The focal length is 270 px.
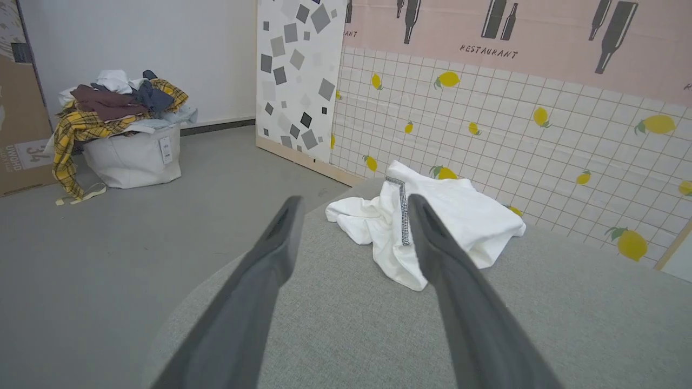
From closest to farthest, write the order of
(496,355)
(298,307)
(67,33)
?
(496,355), (298,307), (67,33)

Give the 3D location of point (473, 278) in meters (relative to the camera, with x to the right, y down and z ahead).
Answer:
(0.033, 0.024, 0.068)

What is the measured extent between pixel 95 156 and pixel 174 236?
52.9cm

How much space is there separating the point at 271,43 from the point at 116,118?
75.5cm

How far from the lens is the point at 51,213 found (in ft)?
2.981

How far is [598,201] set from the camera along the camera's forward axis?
2.594 feet

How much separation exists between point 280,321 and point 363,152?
1009mm

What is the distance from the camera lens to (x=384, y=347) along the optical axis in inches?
9.40

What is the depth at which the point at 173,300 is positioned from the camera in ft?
2.178

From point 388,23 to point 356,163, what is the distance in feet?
1.918

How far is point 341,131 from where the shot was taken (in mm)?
1247

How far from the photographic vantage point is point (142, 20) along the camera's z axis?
1.277 metres

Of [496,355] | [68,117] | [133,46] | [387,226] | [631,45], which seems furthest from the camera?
[133,46]

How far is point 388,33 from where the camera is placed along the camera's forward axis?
3.240ft

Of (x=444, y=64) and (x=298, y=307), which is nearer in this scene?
(x=298, y=307)

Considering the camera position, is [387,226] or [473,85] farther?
[473,85]

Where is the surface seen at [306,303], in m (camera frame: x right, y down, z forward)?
(-0.040, 0.125, 0.275)

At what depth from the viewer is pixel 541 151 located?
33.02 inches

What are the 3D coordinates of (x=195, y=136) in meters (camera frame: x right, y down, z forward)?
(-0.988, -0.313, 1.728)

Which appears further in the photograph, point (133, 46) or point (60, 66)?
point (133, 46)

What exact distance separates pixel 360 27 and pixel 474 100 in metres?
0.527

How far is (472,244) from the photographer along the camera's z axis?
312mm

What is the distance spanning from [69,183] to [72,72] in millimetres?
569
